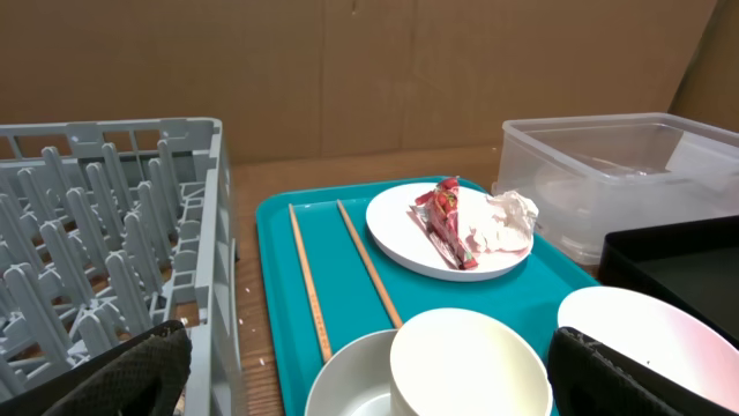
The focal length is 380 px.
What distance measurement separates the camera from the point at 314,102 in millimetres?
580

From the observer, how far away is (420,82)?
62.1cm

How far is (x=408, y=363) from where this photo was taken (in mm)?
182

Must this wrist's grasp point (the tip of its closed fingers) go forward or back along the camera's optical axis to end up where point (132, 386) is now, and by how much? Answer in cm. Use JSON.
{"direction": "back", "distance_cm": 2.2}

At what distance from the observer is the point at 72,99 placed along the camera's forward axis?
47.7 centimetres

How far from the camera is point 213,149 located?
374 millimetres

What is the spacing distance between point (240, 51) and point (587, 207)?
1.545 ft

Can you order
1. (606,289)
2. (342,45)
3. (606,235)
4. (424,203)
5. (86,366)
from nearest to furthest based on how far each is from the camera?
(86,366), (606,289), (606,235), (424,203), (342,45)

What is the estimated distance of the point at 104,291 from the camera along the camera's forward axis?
31.2cm

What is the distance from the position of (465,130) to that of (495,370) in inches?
22.64

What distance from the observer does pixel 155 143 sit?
0.451 metres

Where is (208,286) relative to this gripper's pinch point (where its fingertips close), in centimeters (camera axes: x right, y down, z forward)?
(-8.8, 0.8, 10.9)

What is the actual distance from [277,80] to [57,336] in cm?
40.9

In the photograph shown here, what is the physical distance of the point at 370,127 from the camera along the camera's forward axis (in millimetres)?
633

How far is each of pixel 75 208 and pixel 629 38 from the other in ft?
2.997

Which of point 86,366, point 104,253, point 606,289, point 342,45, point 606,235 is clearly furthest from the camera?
point 342,45

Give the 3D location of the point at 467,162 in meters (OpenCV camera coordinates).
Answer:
(0.165, -0.079, 0.640)

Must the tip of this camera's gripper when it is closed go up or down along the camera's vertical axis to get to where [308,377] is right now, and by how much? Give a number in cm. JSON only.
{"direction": "down", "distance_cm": 8.8}

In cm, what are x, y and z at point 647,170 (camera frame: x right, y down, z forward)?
(45.3, -6.3, 60.8)

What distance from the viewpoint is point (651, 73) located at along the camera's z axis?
0.782 metres

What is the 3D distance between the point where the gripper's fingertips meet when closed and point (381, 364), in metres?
0.167

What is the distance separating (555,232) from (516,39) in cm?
38.0

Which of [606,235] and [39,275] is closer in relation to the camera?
[39,275]

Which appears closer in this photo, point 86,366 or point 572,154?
point 86,366

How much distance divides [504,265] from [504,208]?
85 millimetres

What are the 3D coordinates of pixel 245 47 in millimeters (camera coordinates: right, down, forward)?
(-171, -220, 510)

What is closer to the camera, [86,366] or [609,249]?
[86,366]
